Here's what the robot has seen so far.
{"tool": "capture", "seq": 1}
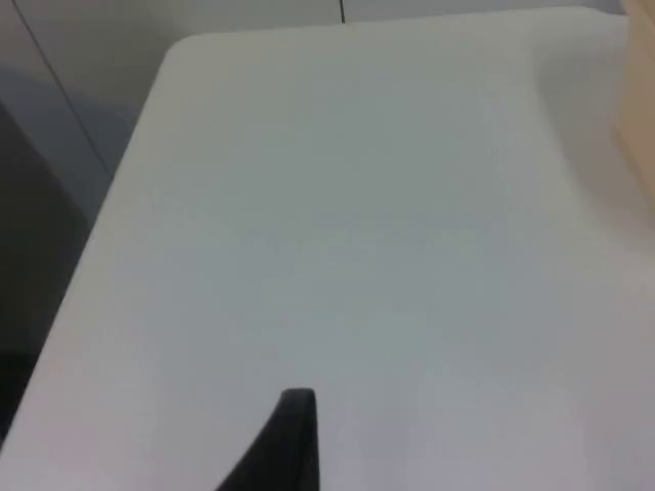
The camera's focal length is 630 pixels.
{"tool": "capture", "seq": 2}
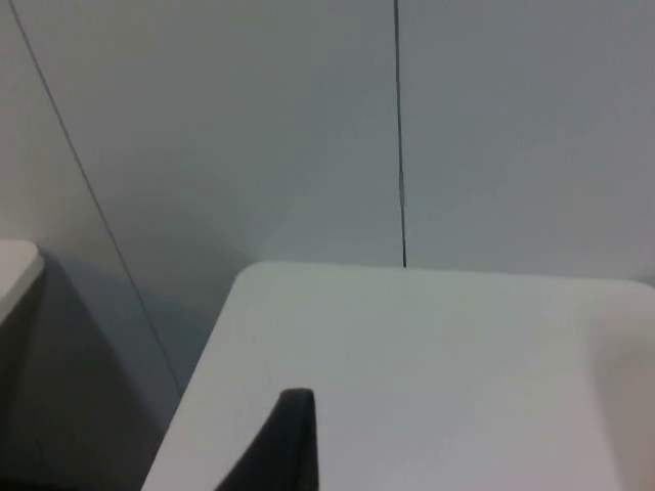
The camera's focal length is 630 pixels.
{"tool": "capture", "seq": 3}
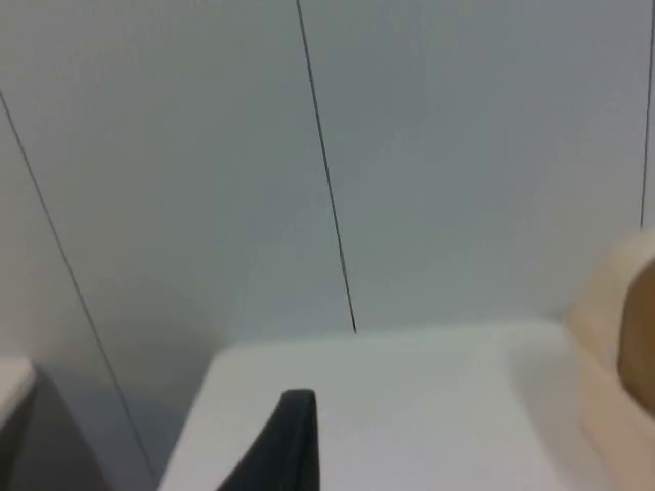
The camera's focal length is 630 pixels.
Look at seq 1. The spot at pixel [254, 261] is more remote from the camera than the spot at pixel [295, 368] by 7 cm.
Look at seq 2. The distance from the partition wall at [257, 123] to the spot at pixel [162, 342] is 47 cm.
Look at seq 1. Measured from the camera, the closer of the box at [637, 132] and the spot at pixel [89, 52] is the box at [637, 132].
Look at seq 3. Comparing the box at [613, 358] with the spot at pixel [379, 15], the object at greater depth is the spot at pixel [379, 15].
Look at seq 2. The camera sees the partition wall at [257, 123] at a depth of 70 cm.
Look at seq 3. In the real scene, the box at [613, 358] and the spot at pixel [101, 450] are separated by 87 cm, point to point.
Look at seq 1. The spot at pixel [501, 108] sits 62 cm from the camera.
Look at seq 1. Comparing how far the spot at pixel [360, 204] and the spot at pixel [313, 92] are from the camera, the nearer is the spot at pixel [360, 204].
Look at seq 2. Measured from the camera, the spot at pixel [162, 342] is 101 cm away.
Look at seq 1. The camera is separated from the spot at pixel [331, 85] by 68 cm.
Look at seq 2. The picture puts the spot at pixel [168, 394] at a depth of 111 cm.
